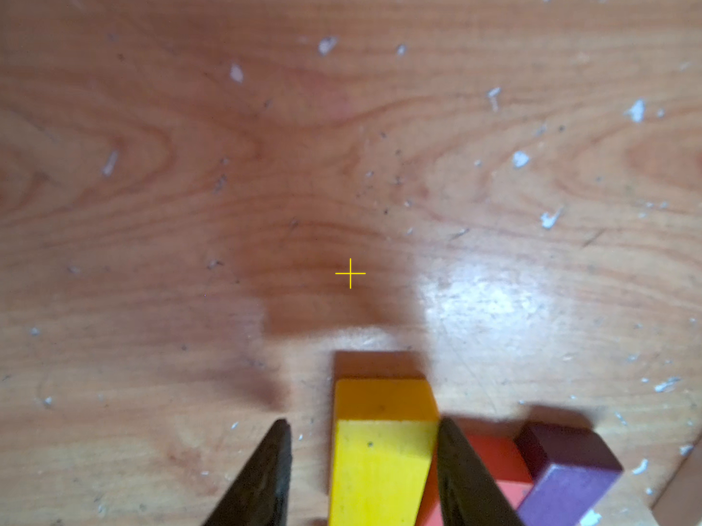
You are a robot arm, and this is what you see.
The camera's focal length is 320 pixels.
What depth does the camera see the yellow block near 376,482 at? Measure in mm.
approx. 99mm

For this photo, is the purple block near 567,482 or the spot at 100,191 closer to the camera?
the spot at 100,191

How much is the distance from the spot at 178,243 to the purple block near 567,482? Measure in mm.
approx. 136mm

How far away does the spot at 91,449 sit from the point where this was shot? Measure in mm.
approx. 109mm

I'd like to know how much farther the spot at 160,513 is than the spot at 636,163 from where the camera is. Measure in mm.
approx. 51mm

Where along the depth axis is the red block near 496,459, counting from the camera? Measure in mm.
approx. 109mm

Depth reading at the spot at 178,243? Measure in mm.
approx. 80mm

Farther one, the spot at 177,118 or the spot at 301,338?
the spot at 301,338

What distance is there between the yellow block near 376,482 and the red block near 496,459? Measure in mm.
approx. 42mm

